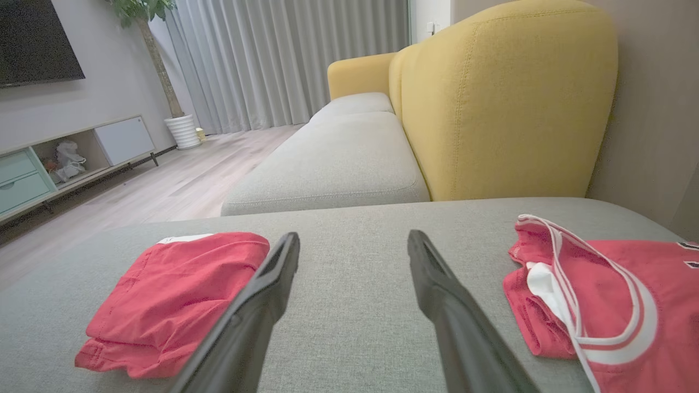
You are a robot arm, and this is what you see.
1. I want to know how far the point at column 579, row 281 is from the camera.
22.6 cm
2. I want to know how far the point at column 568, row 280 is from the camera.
22.3 cm
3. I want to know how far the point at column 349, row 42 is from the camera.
328.7 cm
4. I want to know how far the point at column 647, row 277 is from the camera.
22.1 cm
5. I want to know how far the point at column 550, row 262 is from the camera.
26.2 cm
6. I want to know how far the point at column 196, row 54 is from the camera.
345.1 cm
